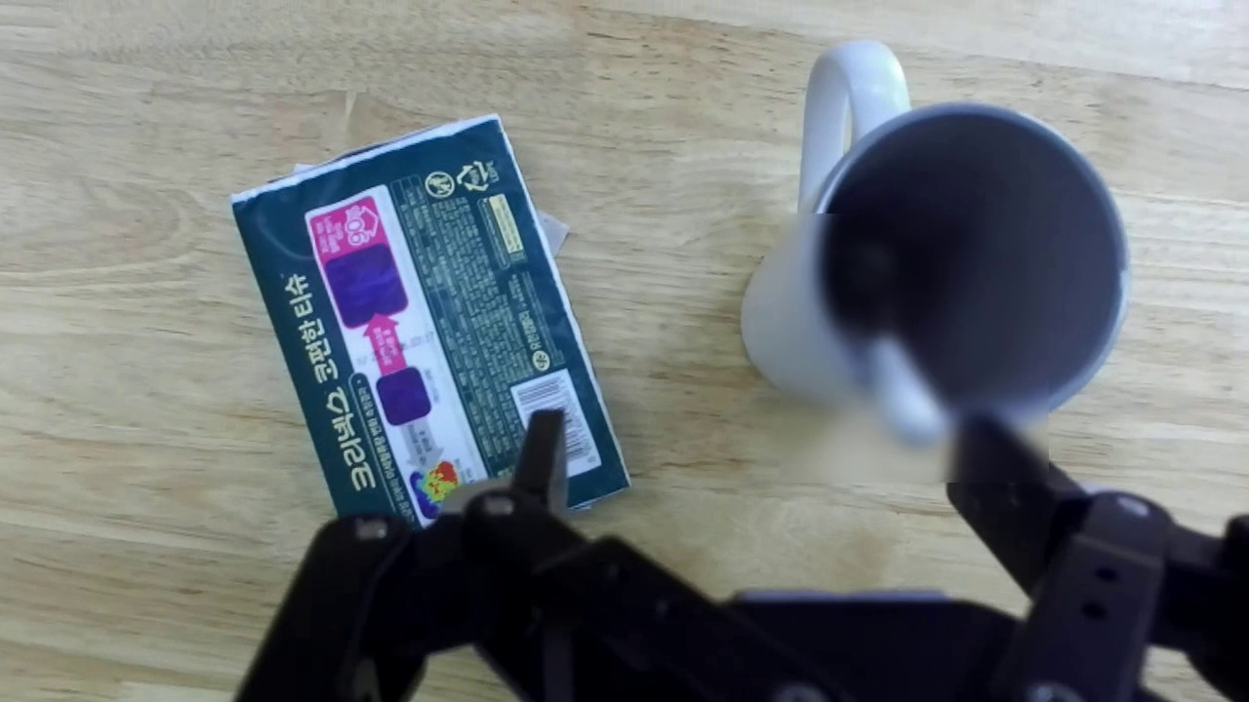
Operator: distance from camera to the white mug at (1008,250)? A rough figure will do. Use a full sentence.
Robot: The camera sees the white mug at (1008,250) at a depth of 223 mm.
